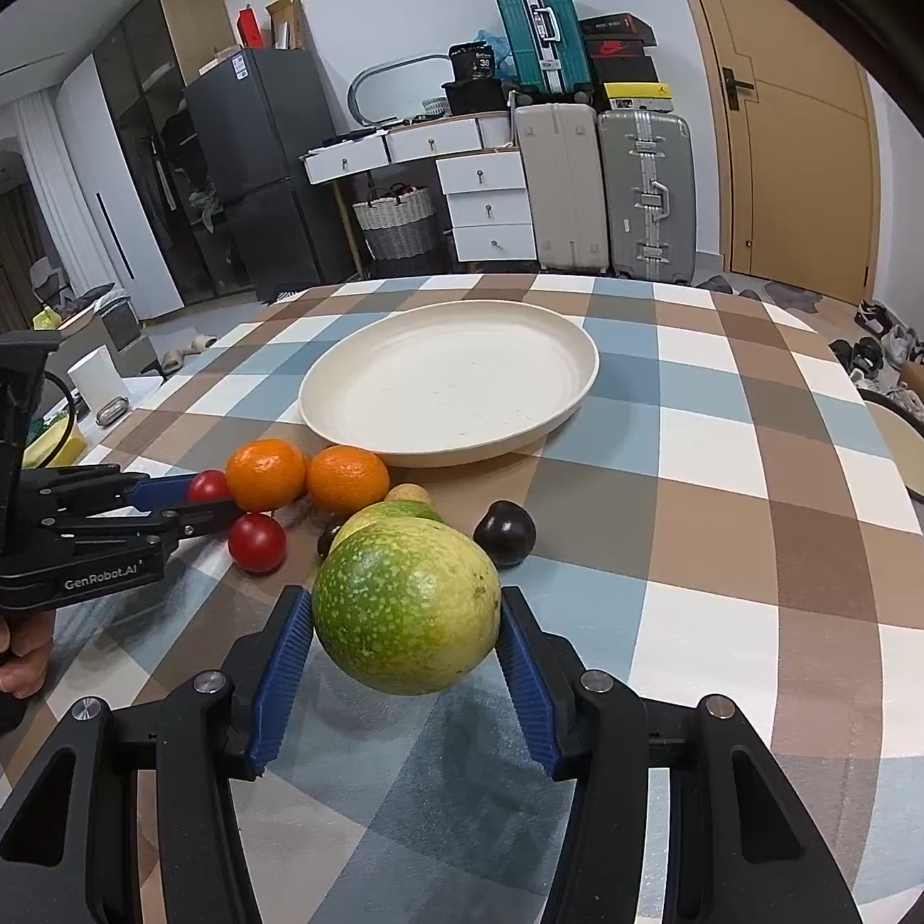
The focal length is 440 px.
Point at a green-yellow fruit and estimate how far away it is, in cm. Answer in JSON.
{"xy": [406, 605], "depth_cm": 9.9}
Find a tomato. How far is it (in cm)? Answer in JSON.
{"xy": [209, 485], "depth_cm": 22.7}
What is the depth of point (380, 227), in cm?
183.6
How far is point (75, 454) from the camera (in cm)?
63.8
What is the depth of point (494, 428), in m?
0.273
